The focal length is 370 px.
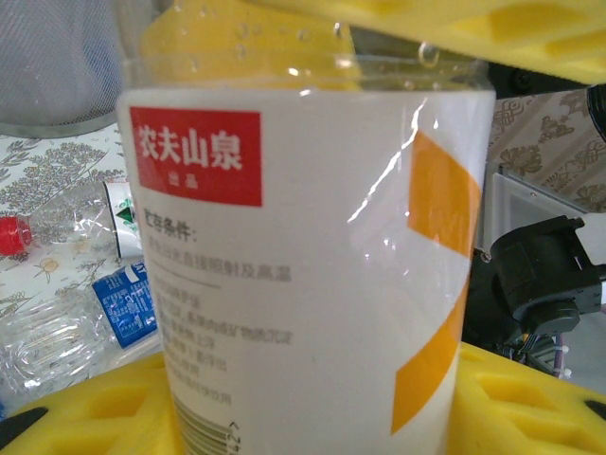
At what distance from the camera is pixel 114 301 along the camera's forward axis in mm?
262

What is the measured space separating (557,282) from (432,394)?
0.289 meters

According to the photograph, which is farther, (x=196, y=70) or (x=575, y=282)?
(x=575, y=282)

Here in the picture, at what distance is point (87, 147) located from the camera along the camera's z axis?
41.0 cm

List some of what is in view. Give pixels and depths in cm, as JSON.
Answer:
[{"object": "red cap", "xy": [11, 235], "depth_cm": 29.5}]

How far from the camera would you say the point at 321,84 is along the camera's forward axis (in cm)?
4.2

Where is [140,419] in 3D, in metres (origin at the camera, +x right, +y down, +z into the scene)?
(-0.029, 0.033, 0.063)

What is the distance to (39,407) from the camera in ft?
0.214

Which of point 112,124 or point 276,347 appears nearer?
point 276,347

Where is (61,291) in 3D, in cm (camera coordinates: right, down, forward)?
(-21.3, 5.5, 31.7)

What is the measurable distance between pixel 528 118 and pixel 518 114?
0.016m

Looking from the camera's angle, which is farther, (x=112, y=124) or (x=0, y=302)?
(x=112, y=124)

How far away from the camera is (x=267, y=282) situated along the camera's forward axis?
4.7cm

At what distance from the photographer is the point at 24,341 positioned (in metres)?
0.238

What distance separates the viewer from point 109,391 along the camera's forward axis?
7.2 cm

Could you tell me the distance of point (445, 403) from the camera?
6.4 centimetres

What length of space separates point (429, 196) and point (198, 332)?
0.037 metres

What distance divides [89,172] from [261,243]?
1.376ft
